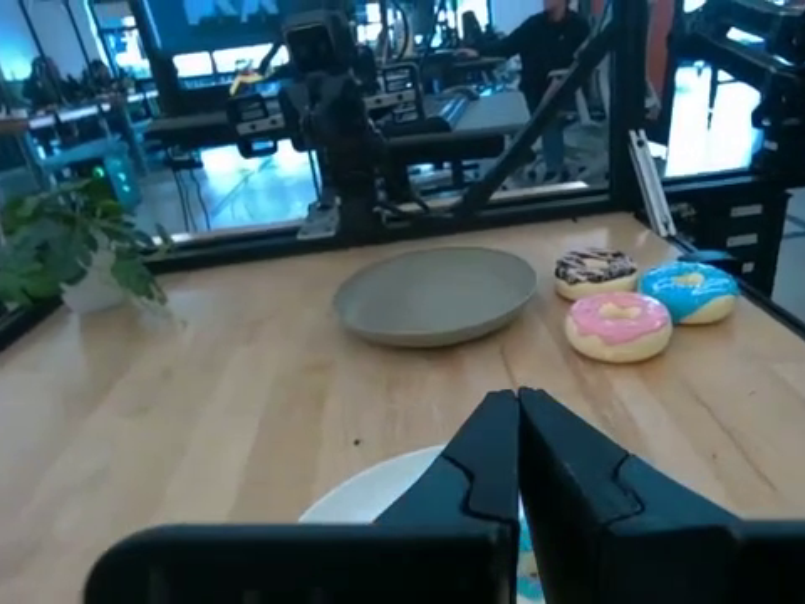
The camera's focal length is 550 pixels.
Pushed sideways the long way to the frame's border, which border does the small brown donut at (596,269) hit, left or right?
Left.
To drag the small brown donut at (596,269) toward the middle of the image, which side of it do you hold, left or right?
Left.
If the robot grabbed at the view's centre and missed the large blue sprinkled donut at (696,291), which way should the next attempt move, left or right?
Right.
